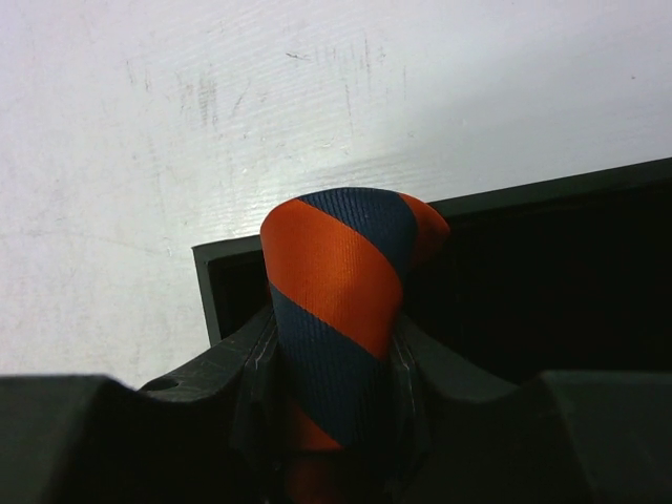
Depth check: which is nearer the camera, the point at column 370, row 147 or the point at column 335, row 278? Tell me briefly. The point at column 335, row 278, I think.
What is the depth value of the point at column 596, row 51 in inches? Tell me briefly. It's roughly 6.9 in from the lens.
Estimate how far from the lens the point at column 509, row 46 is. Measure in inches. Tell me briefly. Approximately 7.3 in.
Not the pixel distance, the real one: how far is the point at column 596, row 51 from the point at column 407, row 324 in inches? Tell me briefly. approx 6.1 in
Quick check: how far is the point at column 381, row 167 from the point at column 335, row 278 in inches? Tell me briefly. approx 4.6 in
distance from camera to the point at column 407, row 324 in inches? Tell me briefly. I'd estimate 4.4 in.
